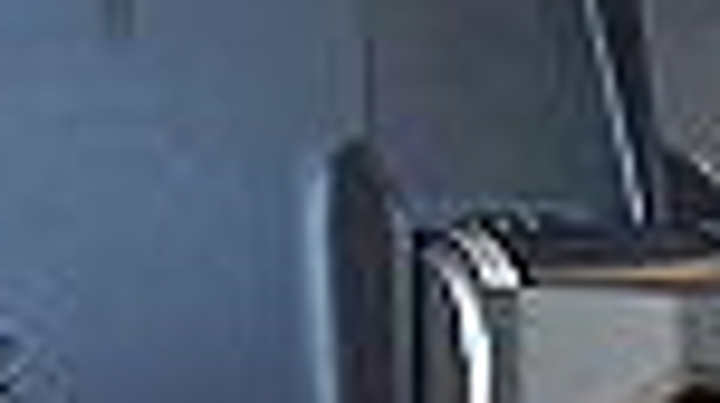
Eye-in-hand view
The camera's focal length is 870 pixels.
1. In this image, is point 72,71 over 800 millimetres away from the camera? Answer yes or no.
no
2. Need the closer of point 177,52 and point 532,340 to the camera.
point 532,340
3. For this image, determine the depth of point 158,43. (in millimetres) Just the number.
433
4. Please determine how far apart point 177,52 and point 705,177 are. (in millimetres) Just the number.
330
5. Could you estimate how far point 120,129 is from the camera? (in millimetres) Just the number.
420
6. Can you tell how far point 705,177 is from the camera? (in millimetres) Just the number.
543
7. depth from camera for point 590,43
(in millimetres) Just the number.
557
